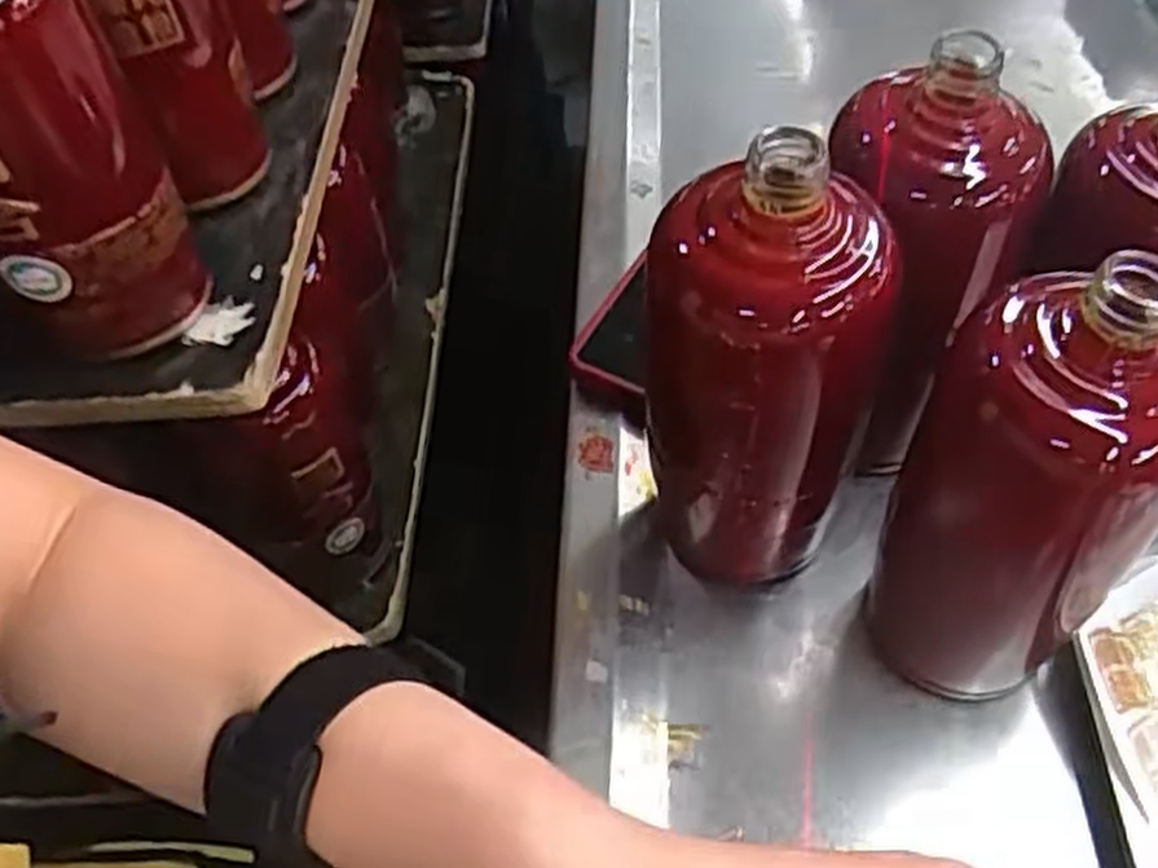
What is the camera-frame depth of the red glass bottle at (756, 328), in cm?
37.0
